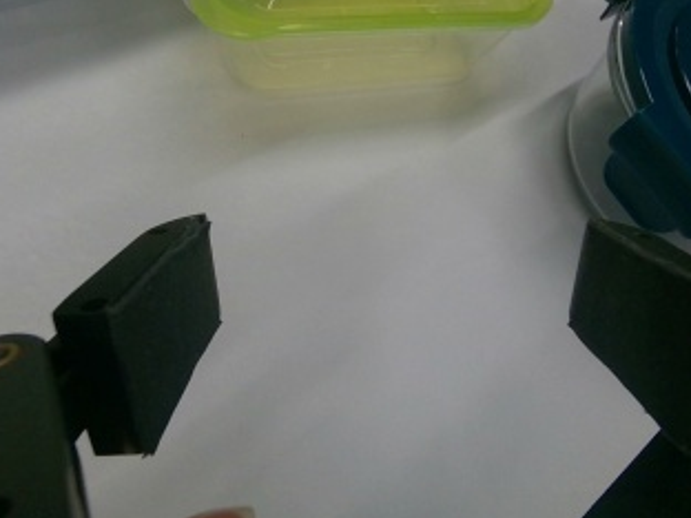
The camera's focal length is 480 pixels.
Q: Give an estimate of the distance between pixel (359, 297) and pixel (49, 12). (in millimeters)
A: Roughly 179 mm in a straight line.
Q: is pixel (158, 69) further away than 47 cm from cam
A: no
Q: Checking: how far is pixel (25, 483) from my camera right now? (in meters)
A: Close to 0.049 m.
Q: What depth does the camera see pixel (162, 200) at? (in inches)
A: About 7.4 in from the camera.
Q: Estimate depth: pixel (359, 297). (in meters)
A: Maybe 0.190 m.
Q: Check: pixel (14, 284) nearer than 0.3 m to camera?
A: yes
